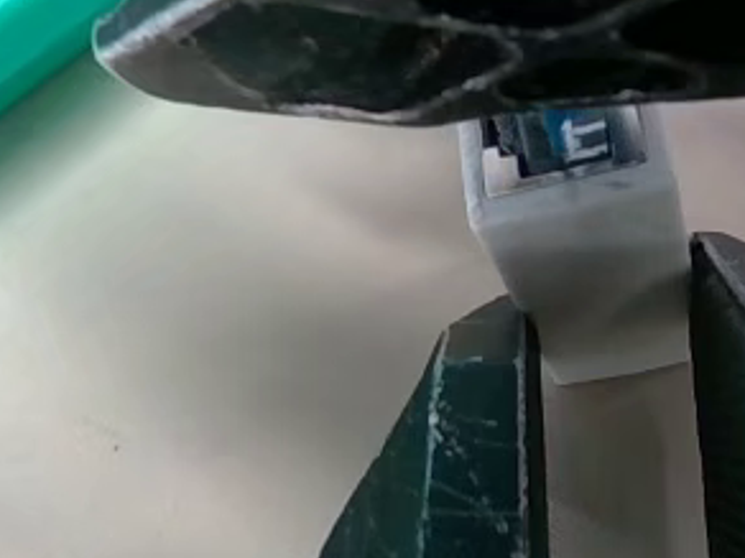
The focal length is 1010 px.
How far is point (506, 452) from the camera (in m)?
0.07
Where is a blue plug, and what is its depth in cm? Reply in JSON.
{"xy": [565, 138], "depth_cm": 8.5}
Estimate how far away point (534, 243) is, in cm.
8.6
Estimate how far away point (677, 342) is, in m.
0.10
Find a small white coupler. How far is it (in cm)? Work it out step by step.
Pixel: (575, 245)
Opposite edges: (492, 260), (685, 221)
Size in the image = sqrt((685 - 492)**2 + (260 - 221)**2) = 197 px
True size ~ 1.7 cm
Depth = focal length * true size / size in the image = 1010 * 1.7 / 197 = 8.7 cm
